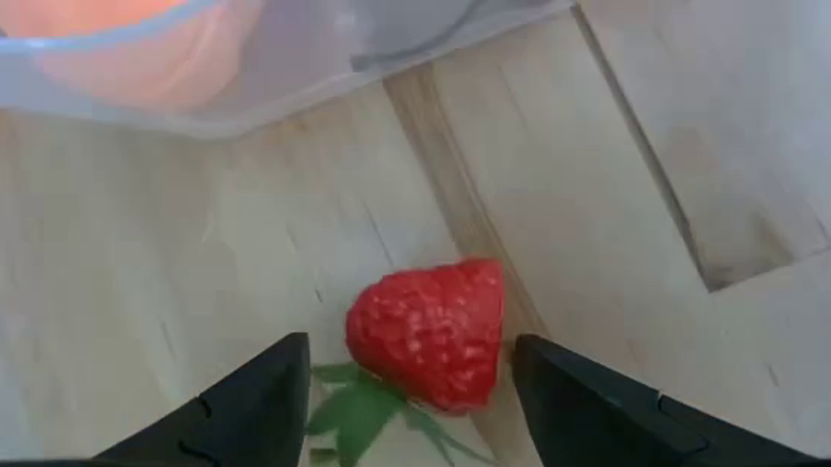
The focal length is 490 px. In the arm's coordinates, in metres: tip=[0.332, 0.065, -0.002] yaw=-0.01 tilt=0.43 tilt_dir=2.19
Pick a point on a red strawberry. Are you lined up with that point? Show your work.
Red strawberry: at (426, 333)
Spot straight below the gripper: (428, 355)
Error right in the image ≈ 0.001 m
Error up in the image ≈ 0.006 m
Image right, in the arm's axes = (cos(yaw), sin(yaw)) = (cos(-0.01), sin(-0.01)) = (1.000, -0.010)
Image up, in the arm's axes = (-sin(yaw), cos(yaw)) = (0.010, 1.000)
Move = error right × image right + error up × image up = 0.001 × (1.000, -0.010) + 0.006 × (0.010, 1.000) = (0.001, 0.006) m
New position = tip + move = (0.332, 0.065) + (0.001, 0.006) = (0.333, 0.071) m
Length of the move = √(0.001² + 0.006²) = 0.006 m
Lined up (within 0.02 m)? 0.006 < 0.02, so yes
